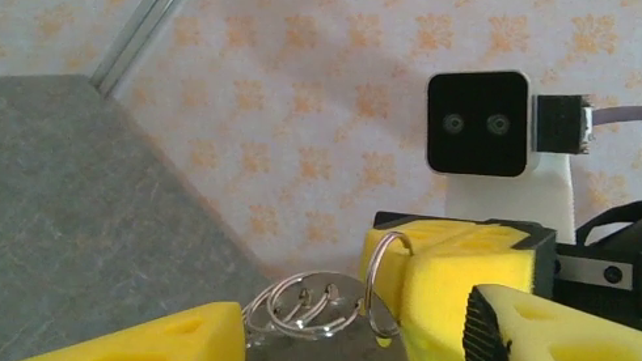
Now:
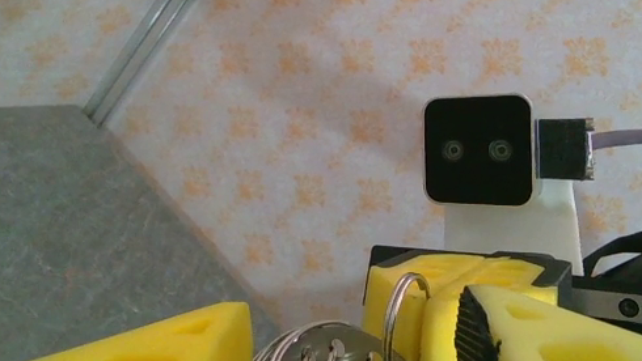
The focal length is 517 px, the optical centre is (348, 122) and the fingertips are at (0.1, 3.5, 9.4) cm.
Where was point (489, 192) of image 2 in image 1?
[486, 164]
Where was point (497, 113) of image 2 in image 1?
[496, 88]
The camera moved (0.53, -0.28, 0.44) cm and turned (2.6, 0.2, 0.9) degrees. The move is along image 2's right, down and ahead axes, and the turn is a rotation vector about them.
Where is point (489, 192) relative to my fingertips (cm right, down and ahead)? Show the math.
In image 1: (486, 164)
Lens distortion: small
Without the rotation = (486, 164) rotated by (-2.6, -0.2, -0.9) degrees = (486, 185)
Disparity in y = 185 - 192 = -7 px, too small to triangulate
Estimated depth ≈ 19.1 cm
Right of the camera = (x - centre x) × depth / focal length = (489 - 348) × 19.1 / 517 = 5.2 cm
Down from the camera = (y - centre y) × depth / focal length = (192 - 122) × 19.1 / 517 = 2.6 cm
Offset = (right, down, depth) - fingertips = (5.2, 2.6, 19.1) - (0.1, 3.5, 9.4) = (5.1, -0.9, 9.7) cm
Would closing now pinch that exact spot? no
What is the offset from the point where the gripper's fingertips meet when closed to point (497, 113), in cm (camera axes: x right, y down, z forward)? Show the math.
In image 1: (496, 88)
Lens distortion: small
Without the rotation = (496, 88) rotated by (-2.6, -0.2, -0.9) degrees = (493, 109)
Disparity in x = 493 - 497 = -4 px, too small to triangulate
Estimated depth ≈ 19.1 cm
Right of the camera = (x - centre x) × depth / focal length = (497 - 348) × 19.1 / 517 = 5.5 cm
Down from the camera = (y - centre y) × depth / focal length = (113 - 122) × 19.1 / 517 = -0.3 cm
Offset = (right, down, depth) - fingertips = (5.5, -0.3, 19.1) - (0.1, 3.5, 9.4) = (5.4, -3.8, 9.7) cm
Would closing now pinch that exact spot? no
